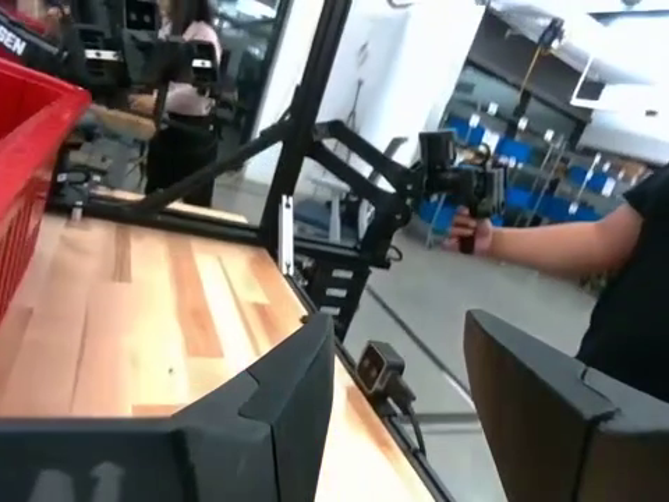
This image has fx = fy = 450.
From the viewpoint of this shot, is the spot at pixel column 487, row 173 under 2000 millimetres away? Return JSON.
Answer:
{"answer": true}
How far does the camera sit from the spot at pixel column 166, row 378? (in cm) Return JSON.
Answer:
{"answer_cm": 43.0}
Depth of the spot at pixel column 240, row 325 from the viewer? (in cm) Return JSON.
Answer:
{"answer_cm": 56.6}
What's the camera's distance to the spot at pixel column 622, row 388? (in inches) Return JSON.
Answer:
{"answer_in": 2.6}
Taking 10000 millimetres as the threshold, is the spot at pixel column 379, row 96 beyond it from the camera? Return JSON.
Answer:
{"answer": false}
